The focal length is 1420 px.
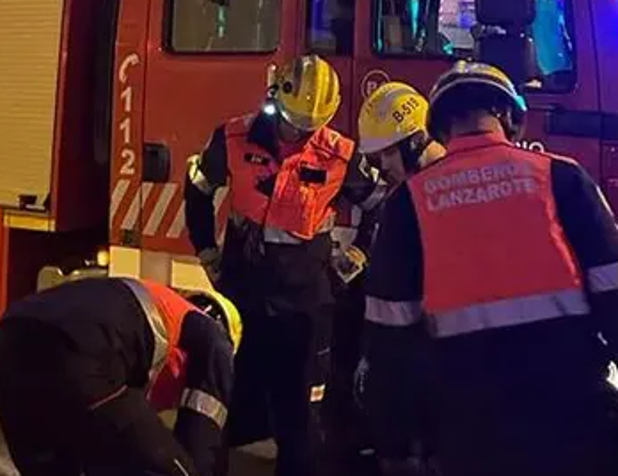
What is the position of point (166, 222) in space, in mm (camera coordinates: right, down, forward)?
(-658, -69, 6551)

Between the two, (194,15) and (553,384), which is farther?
(194,15)

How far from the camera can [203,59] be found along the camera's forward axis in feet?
20.9

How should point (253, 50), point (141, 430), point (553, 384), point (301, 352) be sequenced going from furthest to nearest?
point (253, 50)
point (301, 352)
point (141, 430)
point (553, 384)

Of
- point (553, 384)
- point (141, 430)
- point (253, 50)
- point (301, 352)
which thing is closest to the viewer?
point (553, 384)

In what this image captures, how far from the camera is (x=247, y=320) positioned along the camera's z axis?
5.18 m

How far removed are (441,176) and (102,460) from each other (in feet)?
3.95

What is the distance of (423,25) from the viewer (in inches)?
226

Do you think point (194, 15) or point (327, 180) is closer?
point (327, 180)

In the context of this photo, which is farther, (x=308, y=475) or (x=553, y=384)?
(x=308, y=475)

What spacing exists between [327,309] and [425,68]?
3.44 feet

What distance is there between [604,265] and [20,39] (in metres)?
4.79

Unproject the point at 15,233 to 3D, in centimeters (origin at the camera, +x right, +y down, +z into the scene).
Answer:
(-151, -2, 732)

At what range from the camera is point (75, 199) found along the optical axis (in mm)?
7155

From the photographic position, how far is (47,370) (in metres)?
3.70

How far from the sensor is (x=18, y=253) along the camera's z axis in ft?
24.0

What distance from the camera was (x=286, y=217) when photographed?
5.16 m

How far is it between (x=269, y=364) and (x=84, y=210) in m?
2.36

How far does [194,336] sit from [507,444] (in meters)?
1.13

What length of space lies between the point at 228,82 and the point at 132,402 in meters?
2.73

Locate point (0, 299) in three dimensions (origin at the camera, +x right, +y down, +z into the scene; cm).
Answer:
(-158, 32, 731)

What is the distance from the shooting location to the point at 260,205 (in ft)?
17.1

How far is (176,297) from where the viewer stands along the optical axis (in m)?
4.05
